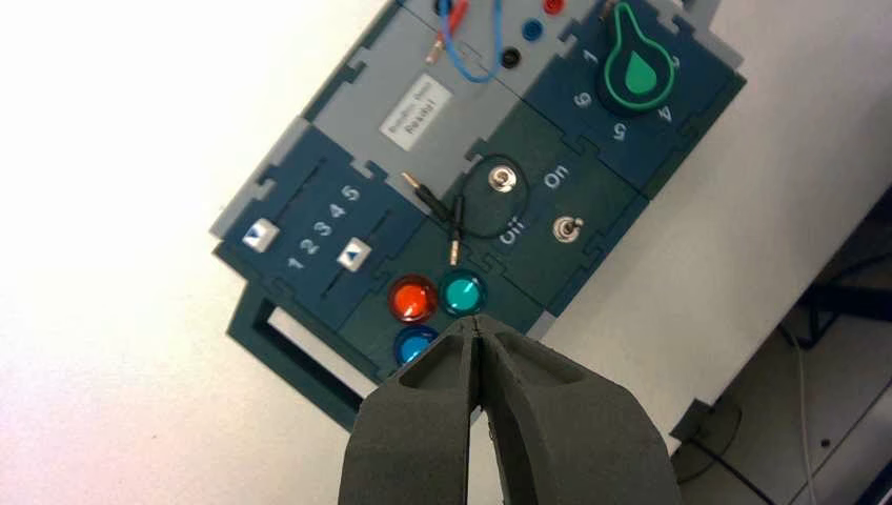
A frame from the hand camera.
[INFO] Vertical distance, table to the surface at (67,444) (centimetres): 0.0
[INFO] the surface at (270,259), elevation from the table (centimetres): 8.5
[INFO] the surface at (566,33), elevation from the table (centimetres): 8.4
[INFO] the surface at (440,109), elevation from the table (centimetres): 8.1
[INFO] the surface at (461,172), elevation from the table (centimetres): 8.3
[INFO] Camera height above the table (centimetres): 38.9
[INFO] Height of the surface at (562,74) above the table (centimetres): 8.4
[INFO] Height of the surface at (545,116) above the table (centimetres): 8.3
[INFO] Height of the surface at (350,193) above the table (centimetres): 8.3
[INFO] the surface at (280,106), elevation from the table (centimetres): 0.0
